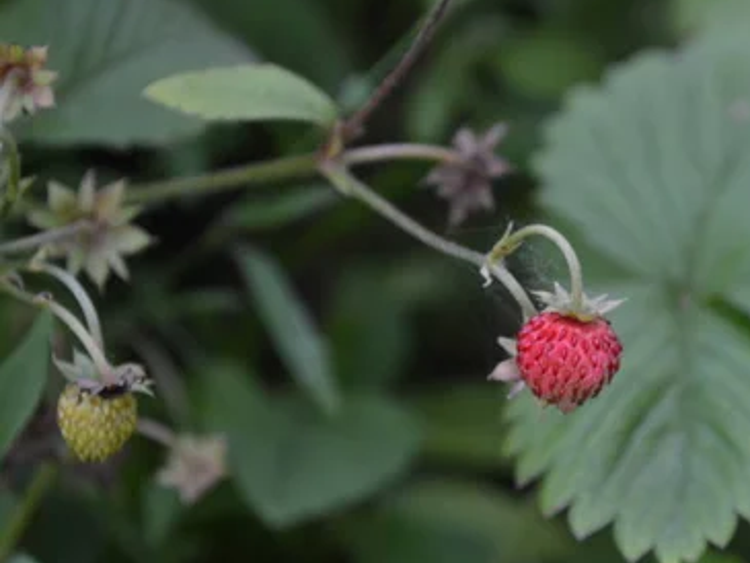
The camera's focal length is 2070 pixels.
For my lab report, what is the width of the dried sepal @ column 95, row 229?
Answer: Approx. 1.1 cm
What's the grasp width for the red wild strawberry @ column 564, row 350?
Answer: Approx. 1.0 cm
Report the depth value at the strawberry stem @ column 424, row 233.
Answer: Approx. 19.5 cm
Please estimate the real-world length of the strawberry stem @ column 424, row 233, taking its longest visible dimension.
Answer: Approx. 2.5 cm
